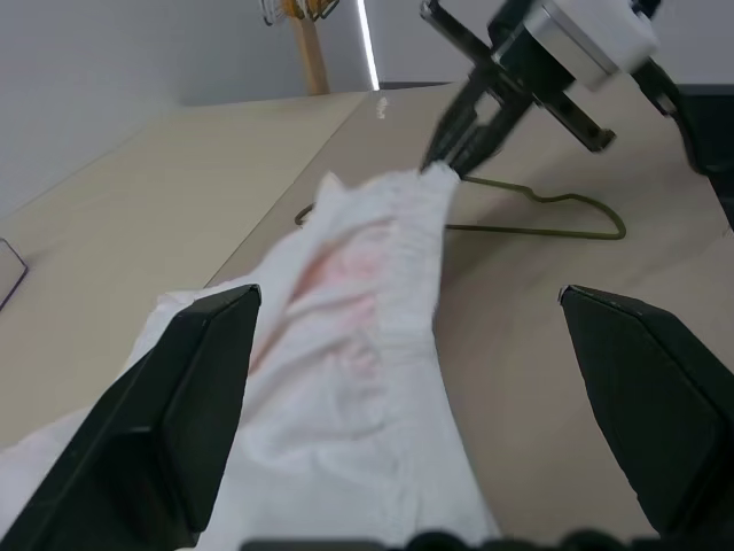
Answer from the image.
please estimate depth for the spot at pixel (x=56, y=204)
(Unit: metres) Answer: It's roughly 0.560 metres from the lens.
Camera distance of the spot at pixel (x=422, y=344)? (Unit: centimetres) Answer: 24.7 centimetres, roughly.
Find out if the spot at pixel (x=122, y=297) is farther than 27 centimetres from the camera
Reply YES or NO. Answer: YES.
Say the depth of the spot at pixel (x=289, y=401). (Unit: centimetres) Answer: The spot at pixel (x=289, y=401) sits about 23.8 centimetres away.
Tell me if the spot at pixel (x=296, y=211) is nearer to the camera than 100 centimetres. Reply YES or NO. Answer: YES.
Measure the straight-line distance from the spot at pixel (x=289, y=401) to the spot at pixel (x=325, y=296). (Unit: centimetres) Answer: ~7.2 centimetres
